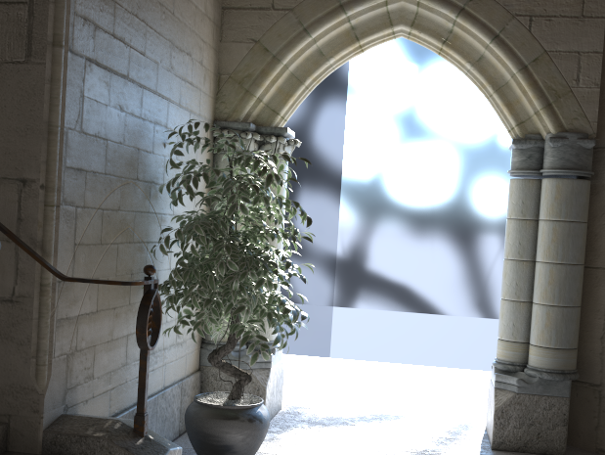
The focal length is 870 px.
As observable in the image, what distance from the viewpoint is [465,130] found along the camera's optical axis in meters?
6.64

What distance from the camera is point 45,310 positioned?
3.01 m

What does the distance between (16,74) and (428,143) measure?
13.6 ft

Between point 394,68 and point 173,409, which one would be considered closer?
point 173,409

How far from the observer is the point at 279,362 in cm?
528

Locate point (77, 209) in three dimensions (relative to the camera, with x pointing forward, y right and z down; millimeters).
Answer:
(3198, -824, -63)

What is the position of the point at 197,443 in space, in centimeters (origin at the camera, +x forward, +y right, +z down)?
(396, -48, 100)

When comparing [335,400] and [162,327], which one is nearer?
[162,327]

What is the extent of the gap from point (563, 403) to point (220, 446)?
1952 millimetres

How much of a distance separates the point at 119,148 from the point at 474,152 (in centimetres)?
369

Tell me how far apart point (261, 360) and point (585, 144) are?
2171 mm

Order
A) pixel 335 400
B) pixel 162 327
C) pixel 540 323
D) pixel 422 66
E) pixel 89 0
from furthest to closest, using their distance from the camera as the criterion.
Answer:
pixel 422 66 → pixel 335 400 → pixel 540 323 → pixel 162 327 → pixel 89 0

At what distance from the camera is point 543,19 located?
4.74 metres

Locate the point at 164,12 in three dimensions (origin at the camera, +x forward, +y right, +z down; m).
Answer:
(4.04, -0.63, -0.98)

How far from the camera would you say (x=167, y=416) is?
14.4 feet

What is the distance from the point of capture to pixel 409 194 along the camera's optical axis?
6.70 metres

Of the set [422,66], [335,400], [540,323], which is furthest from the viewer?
[422,66]

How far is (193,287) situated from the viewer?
3.79 metres

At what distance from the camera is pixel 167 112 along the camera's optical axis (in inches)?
164

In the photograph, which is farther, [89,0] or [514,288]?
[514,288]

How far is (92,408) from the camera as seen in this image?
11.3 ft

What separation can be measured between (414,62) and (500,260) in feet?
5.45

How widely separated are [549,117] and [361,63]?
233 centimetres
